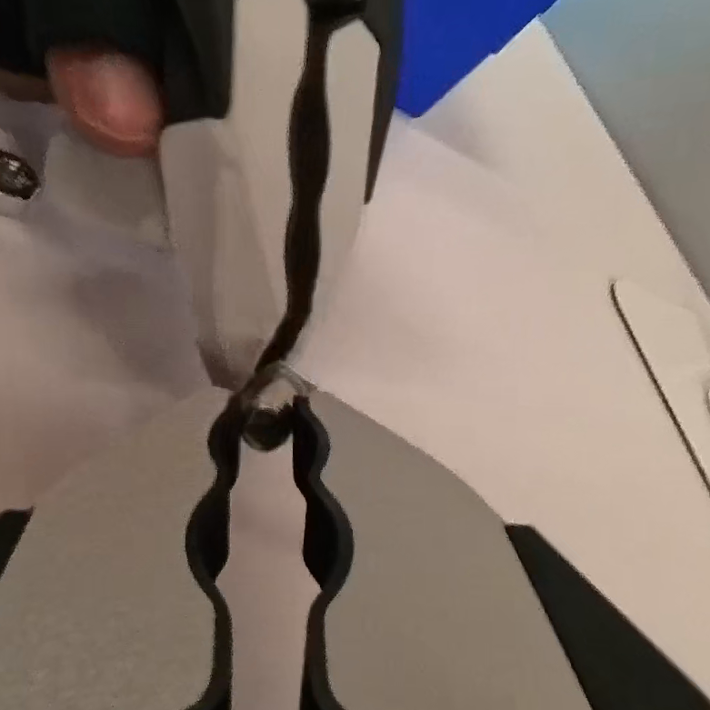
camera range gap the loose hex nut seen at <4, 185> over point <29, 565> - 11.7 centimetres.
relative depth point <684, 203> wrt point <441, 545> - 57.6 centimetres.
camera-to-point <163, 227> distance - 15.3 centimetres.
